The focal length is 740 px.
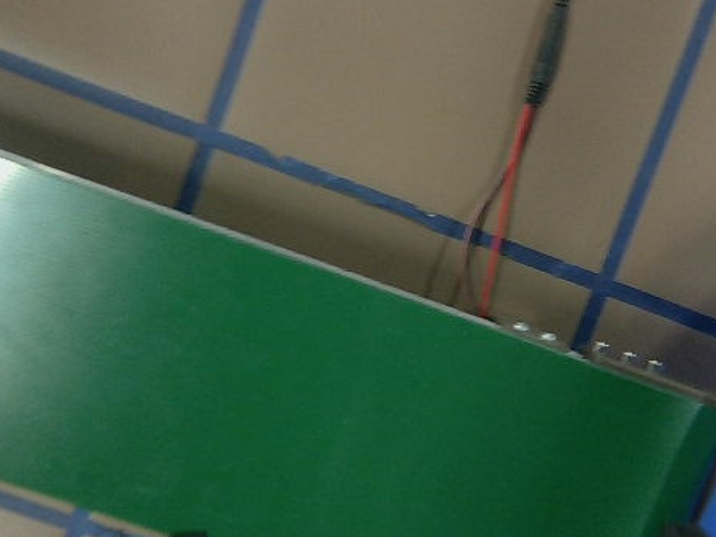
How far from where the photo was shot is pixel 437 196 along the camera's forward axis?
415mm

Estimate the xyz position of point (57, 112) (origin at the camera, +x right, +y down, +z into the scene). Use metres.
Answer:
(-0.163, -0.085, 0.406)

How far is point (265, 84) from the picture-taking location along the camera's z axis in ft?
1.333

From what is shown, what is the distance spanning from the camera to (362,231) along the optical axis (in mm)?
416

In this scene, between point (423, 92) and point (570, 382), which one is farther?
point (423, 92)

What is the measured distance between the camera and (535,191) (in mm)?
415

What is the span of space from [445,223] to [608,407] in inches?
5.22

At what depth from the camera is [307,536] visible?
361 mm

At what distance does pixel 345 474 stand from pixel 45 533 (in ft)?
0.656

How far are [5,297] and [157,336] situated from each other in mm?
72

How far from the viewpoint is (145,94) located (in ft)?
1.332

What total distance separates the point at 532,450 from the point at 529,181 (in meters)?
0.149

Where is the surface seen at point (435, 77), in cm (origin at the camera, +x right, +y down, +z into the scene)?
(4.3, -10.5, 40.7)

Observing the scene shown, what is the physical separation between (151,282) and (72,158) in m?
0.108

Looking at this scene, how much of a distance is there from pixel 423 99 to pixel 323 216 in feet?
0.280

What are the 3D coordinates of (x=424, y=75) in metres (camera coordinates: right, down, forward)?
(0.037, -0.106, 0.407)

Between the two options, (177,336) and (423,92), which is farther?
(423,92)

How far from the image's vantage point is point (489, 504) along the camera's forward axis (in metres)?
0.362

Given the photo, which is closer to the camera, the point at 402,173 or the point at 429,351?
the point at 429,351

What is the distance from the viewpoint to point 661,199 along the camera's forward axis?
0.417 meters

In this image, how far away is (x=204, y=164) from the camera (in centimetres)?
41.1
